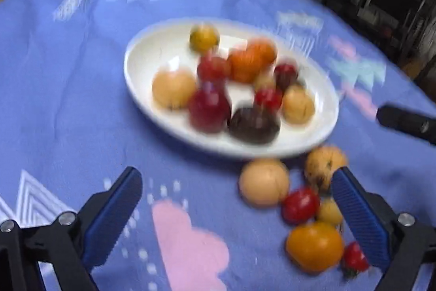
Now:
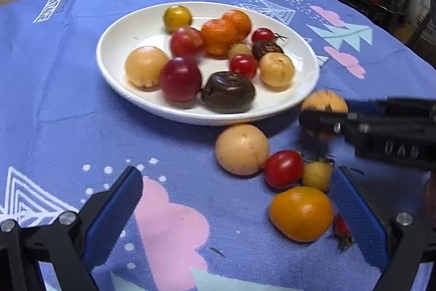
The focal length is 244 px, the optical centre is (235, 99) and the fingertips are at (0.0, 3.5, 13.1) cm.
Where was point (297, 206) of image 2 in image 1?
[312, 239]
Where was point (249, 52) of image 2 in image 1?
[273, 85]
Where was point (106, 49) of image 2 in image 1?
[132, 62]
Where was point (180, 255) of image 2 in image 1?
[201, 278]
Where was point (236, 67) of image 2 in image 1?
[262, 100]
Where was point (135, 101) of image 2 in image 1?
[160, 122]
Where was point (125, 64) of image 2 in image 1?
[152, 82]
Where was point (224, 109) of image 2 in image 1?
[249, 141]
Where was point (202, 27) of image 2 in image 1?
[230, 53]
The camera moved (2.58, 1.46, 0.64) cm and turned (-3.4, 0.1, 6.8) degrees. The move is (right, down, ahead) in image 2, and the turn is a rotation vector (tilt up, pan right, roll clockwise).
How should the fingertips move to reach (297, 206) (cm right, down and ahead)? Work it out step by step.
Match in image 1: (312, 239)
Lens distortion: too large to triangulate
Depth by eye ~ 13.7 cm
Right of the camera ~ 3.8 cm
Down from the camera ~ 6.6 cm
From the fingertips = (right, down, depth) - fingertips = (3.8, 6.6, 13.7) - (0.0, 3.5, 13.1) = (3.8, 3.1, 0.6) cm
Between the fingers? no
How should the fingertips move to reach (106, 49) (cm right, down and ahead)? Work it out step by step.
Match in image 1: (132, 62)
Lens distortion: too large to triangulate
Depth by eye ~ 23.6 cm
Right of the camera ~ -14.2 cm
Down from the camera ~ -5.5 cm
From the fingertips = (right, down, depth) - fingertips = (-14.2, -5.5, 23.6) - (0.0, 3.5, 13.1) = (-14.2, -9.0, 10.5) cm
Between the fingers? no
